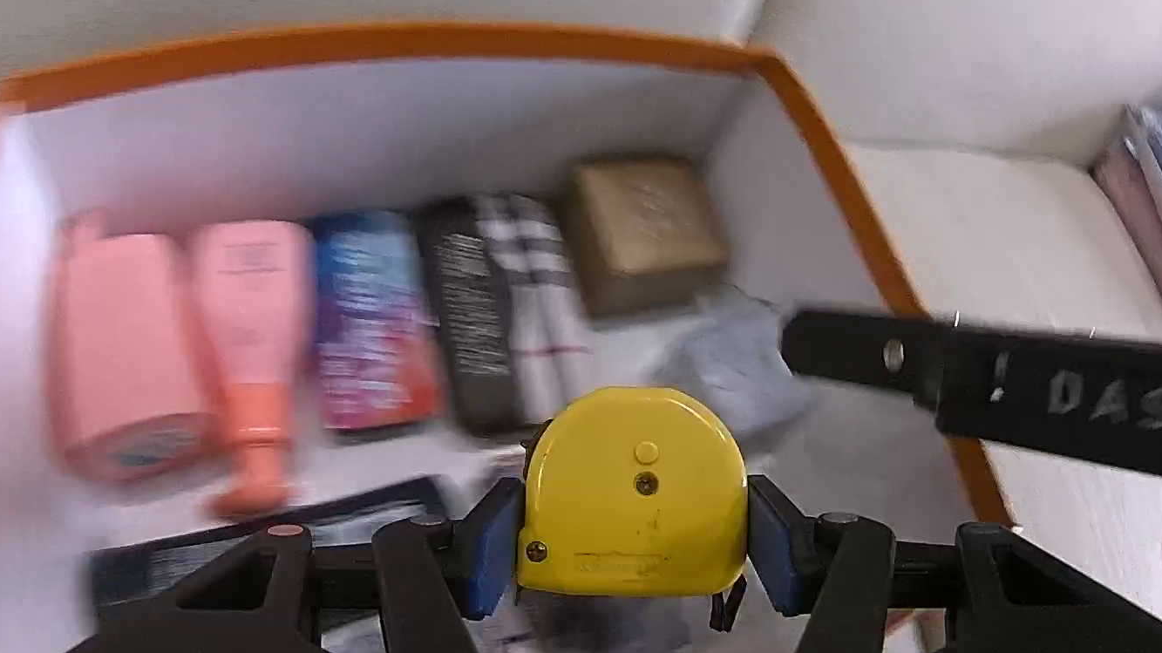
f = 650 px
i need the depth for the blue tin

232 millimeters

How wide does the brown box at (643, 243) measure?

68 millimeters

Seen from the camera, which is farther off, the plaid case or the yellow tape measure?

The plaid case

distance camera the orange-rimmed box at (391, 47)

180 millimeters

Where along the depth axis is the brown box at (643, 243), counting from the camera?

264 millimeters

